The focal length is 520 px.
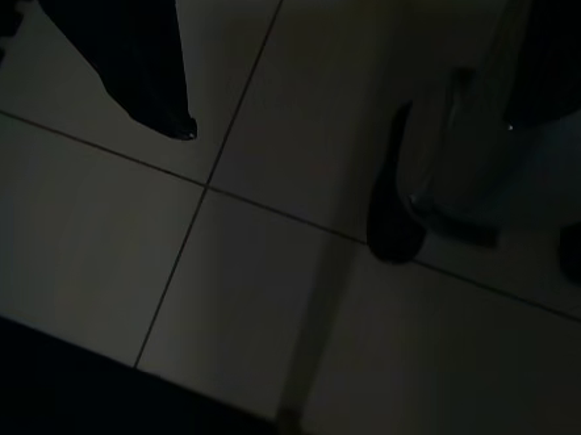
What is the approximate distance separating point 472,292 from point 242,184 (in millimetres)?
306

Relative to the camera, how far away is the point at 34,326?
2.202ft

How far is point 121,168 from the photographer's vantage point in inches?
26.48

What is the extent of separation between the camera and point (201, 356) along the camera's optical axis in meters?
0.64

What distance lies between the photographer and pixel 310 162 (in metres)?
0.65

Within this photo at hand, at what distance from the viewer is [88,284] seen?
66.5 cm

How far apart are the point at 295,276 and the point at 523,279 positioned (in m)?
0.27

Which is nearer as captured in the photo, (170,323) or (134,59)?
(134,59)

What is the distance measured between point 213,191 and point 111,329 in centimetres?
21.1

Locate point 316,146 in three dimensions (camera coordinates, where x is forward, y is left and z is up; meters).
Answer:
(0.649, -0.032, 0.089)

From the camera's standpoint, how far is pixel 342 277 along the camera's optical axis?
0.63 metres

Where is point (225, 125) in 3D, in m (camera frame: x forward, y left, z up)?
(0.663, 0.082, 0.117)

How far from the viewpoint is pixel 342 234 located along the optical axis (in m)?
0.64

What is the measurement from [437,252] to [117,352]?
407 mm

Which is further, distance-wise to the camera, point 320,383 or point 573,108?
point 320,383

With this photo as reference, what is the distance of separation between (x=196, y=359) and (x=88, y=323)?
143mm

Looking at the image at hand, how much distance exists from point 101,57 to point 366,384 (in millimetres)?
589

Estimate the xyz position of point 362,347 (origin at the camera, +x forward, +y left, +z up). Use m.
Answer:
(0.623, -0.085, -0.153)

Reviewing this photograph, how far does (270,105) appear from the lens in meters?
0.66

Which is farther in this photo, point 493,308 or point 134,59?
point 493,308

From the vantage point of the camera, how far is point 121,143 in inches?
26.60
